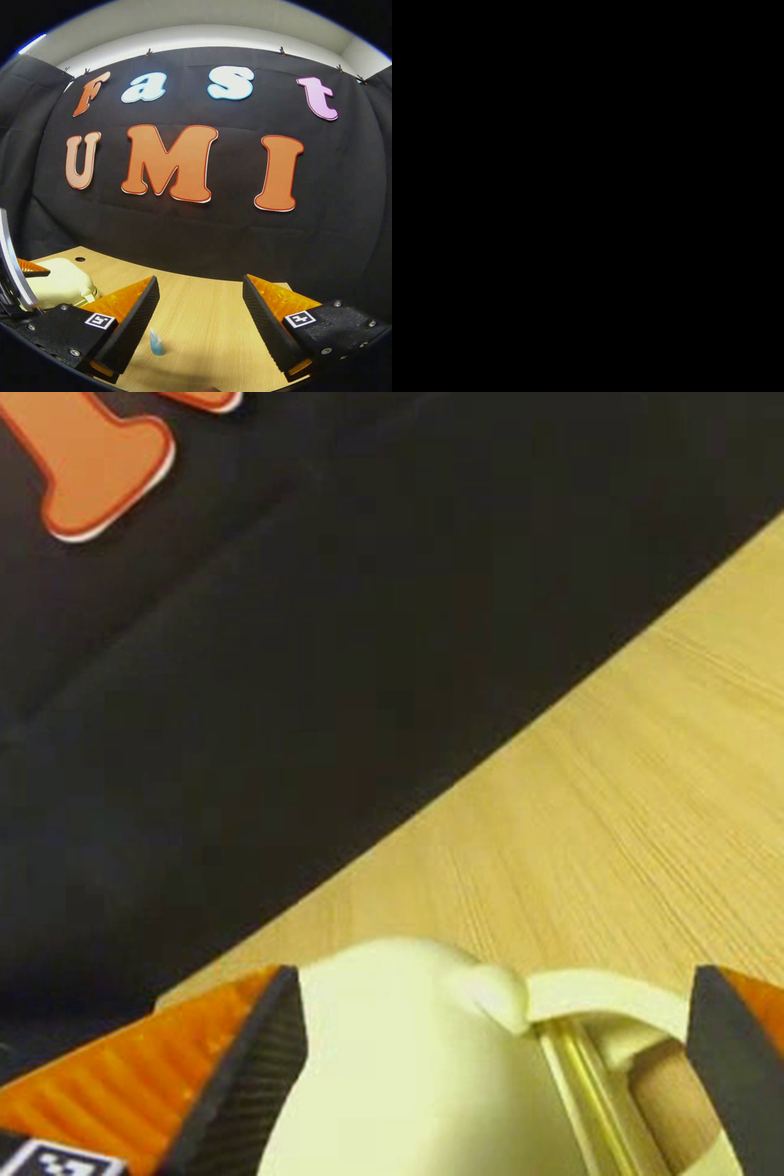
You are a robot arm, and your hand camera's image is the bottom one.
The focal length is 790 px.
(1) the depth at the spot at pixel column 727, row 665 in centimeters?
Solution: 57.8 cm
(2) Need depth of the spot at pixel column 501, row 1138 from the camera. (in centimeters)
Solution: 23.5 cm
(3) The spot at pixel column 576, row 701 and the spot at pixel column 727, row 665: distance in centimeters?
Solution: 17.7 cm
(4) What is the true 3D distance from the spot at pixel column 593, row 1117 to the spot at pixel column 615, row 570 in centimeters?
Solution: 59.1 cm
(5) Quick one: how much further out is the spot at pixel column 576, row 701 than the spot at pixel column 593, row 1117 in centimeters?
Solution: 46.4 cm
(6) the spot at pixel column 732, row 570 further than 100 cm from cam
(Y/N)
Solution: N
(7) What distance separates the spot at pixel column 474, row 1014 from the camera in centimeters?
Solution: 29.1 cm
